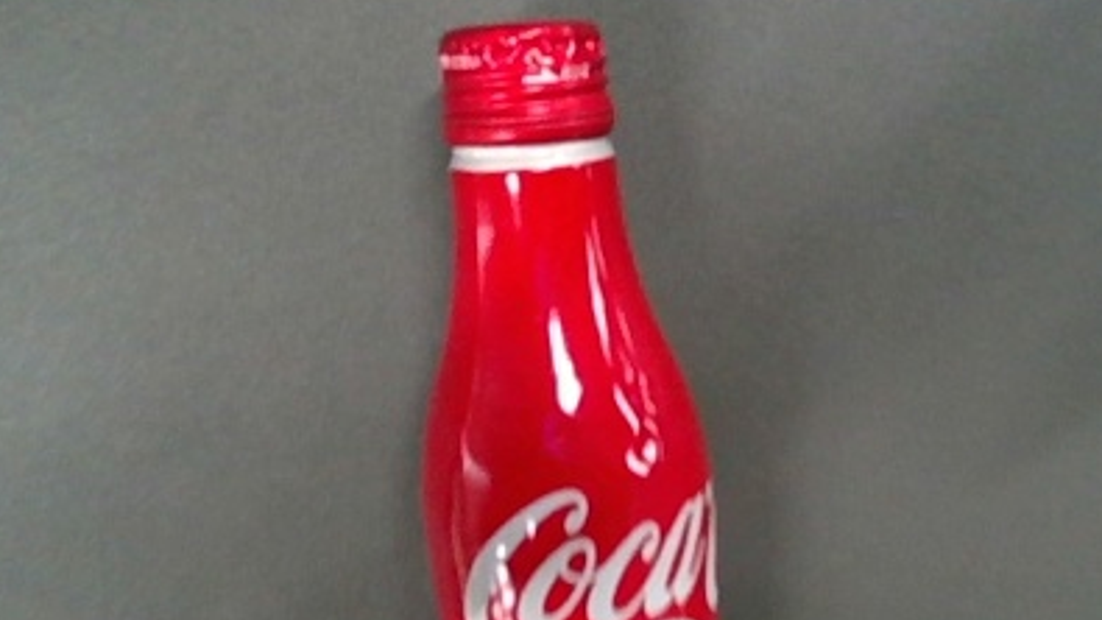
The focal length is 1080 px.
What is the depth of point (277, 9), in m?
0.188
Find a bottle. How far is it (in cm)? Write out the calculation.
Position in the image: (564, 526)
Endpoints: (428, 538), (715, 519)
Apparent size = sqrt((715 - 428)^2 + (538 - 519)^2) = 288 px
True size ≈ 4.8 cm
Depth = focal length * true size / apparent size = 1080 * 4.8 / 288 = 18.0 cm
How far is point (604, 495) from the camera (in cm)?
16.8
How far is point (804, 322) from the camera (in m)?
0.215
